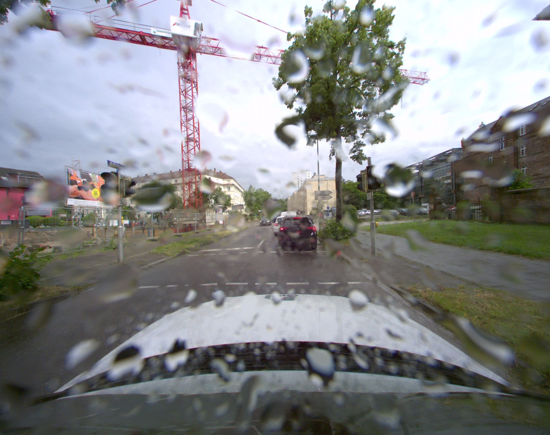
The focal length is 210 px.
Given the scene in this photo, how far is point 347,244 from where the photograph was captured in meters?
9.39

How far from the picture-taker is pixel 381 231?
13.7 meters

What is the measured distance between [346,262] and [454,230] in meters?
5.69

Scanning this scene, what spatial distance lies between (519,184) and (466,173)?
19.5 meters

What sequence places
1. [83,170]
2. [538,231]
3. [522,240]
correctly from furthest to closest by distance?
[83,170]
[538,231]
[522,240]

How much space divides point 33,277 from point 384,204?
84.7 metres

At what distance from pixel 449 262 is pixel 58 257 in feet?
43.5

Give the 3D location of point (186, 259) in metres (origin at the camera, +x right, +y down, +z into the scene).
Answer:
(-3.72, 1.71, 8.30)

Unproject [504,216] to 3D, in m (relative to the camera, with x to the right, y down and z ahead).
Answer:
(15.29, 0.03, 13.92)

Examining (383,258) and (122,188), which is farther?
(122,188)

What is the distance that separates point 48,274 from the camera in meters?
4.59

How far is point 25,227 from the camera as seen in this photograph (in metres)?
35.9

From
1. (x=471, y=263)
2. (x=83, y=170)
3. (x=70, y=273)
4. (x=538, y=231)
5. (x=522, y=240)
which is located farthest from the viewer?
(x=83, y=170)

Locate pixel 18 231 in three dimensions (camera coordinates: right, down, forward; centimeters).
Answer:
(-4417, 256, 3492)

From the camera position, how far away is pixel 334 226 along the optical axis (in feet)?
35.5

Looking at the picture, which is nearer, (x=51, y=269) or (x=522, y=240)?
(x=51, y=269)

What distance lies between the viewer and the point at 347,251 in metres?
8.29

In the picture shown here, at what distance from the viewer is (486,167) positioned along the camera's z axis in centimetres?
4615

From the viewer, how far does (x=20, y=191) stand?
42932 millimetres

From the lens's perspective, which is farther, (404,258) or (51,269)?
(404,258)

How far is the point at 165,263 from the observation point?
7754 millimetres

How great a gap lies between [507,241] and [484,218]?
12109 mm

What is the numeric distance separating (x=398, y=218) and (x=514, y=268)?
28.5 meters
